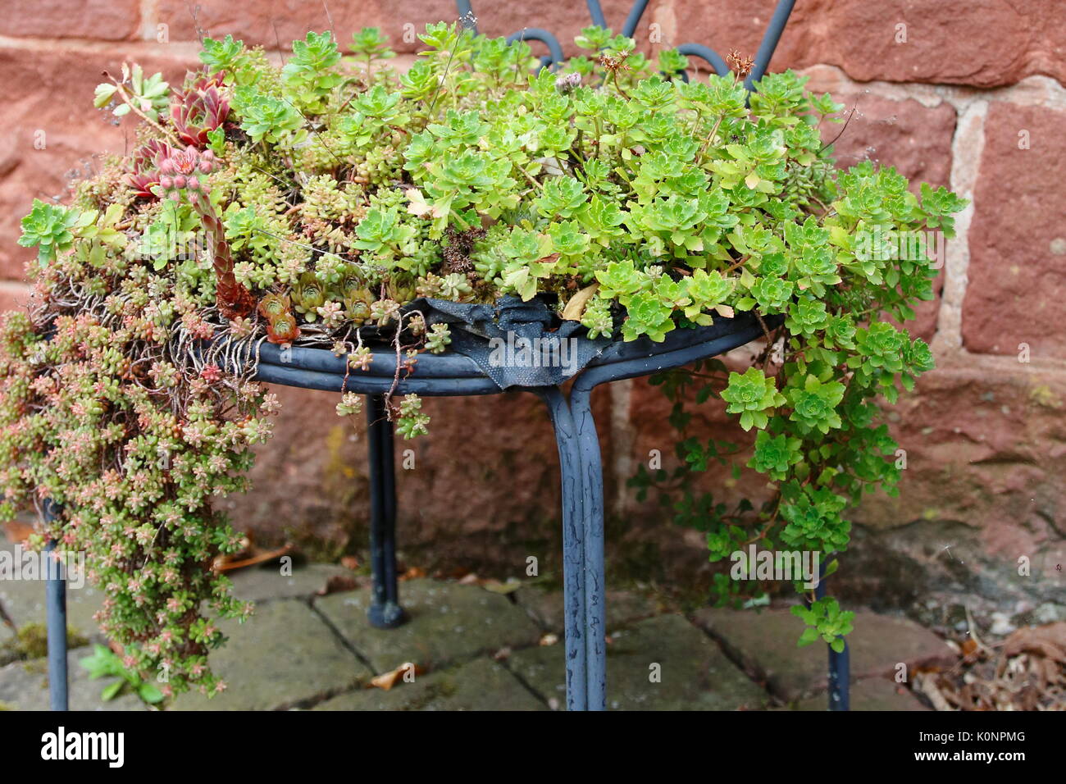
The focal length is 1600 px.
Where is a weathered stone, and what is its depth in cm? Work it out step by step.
Position in the image: (426, 490)
Edges: (219, 503), (606, 448)
Size in pixels = sqrt((606 - 219)^2 + (503 - 448)^2) = 391 px
Real size ≈ 29.4 cm
Depth = focal length * real size / size in pixels = 1600 * 29.4 / 391 = 120.3 cm
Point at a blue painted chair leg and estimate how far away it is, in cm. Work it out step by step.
Position in the image: (593, 546)
Edges: (580, 383), (599, 709)
Size in pixels = sqrt((599 - 580)^2 + (709 - 383)^2) = 327 px
Real size ≈ 16.6 cm
Depth = focal length * real size / size in pixels = 1600 * 16.6 / 327 = 81.2 cm
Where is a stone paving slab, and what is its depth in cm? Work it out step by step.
Position in the image: (813, 659)
Edges: (693, 619), (955, 655)
Size in pixels = sqrt((955 - 693)^2 + (655 - 619)^2) = 264 px
Real size ≈ 18.3 cm
Depth = focal length * real size / size in pixels = 1600 * 18.3 / 264 = 110.9 cm
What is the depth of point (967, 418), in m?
1.087
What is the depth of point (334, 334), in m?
0.817
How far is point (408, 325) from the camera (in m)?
0.811
